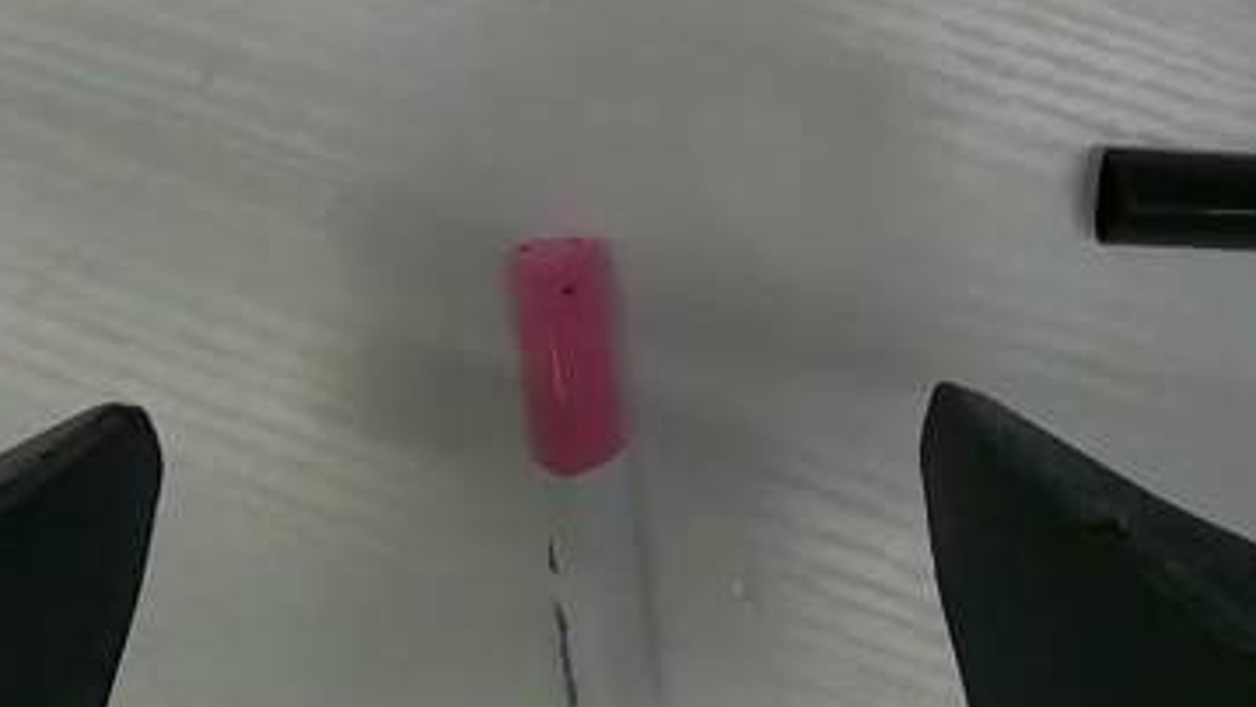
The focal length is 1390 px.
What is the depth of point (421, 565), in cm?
19.9
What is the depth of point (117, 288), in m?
0.19
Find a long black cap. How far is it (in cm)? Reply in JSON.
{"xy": [1163, 201], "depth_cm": 17.5}
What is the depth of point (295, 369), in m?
0.19
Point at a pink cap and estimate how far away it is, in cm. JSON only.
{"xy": [558, 274], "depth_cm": 18.3}
